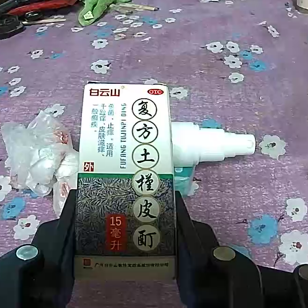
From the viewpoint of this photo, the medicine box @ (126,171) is 10.0 centimetres away.
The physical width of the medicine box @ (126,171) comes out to 3.4 centimetres.
